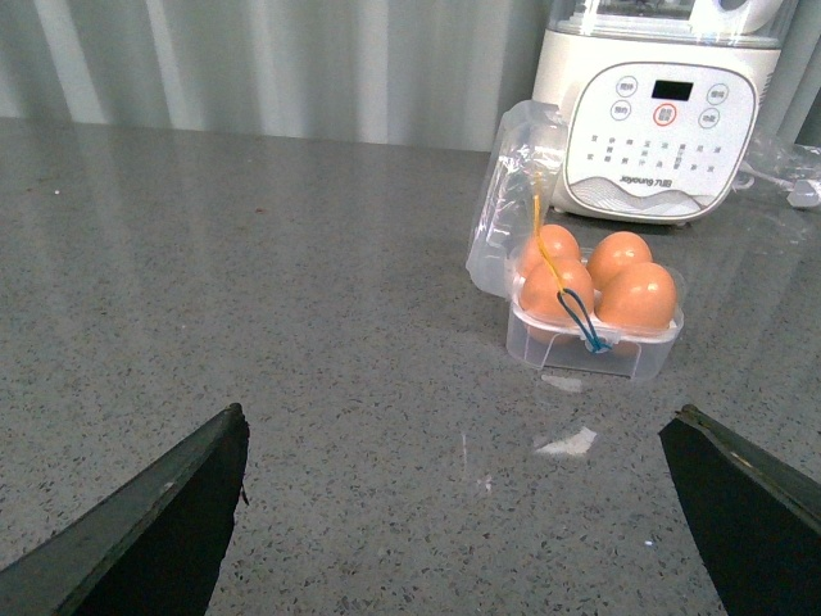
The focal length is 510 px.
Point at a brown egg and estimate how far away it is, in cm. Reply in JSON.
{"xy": [639, 298], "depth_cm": 29.3}
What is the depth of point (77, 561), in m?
0.061
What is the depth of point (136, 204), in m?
0.516
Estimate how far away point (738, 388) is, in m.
0.312
